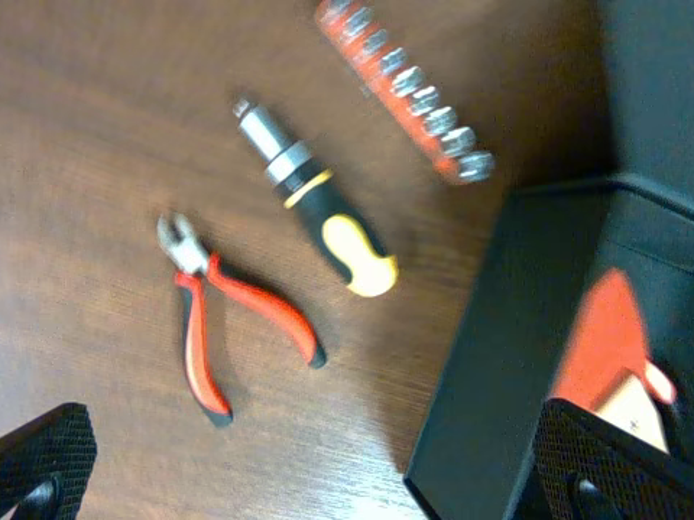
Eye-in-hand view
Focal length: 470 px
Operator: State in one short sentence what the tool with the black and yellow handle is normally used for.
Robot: It is normally used for turning screws.
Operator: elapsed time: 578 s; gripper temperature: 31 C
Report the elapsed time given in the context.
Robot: 578 s
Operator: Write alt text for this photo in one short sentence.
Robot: Hand tools and a row of metal sockets or bits lie on a brown wooden surface beside a dark open box.
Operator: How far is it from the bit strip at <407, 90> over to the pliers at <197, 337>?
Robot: Around 16.2 cm
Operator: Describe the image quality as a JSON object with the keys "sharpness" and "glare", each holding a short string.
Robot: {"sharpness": "somewhat soft and blurry", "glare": "bright reflection on the wood near the bottom"}
